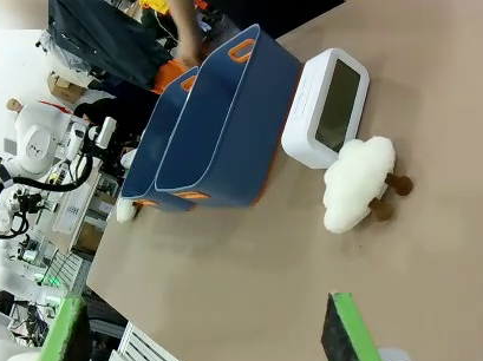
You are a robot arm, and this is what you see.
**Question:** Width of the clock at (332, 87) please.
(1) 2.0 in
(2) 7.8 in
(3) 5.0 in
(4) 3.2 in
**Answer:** 4

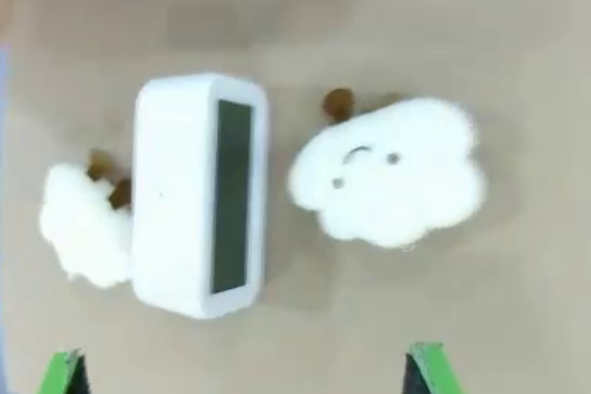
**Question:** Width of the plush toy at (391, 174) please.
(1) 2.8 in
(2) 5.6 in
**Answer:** 1

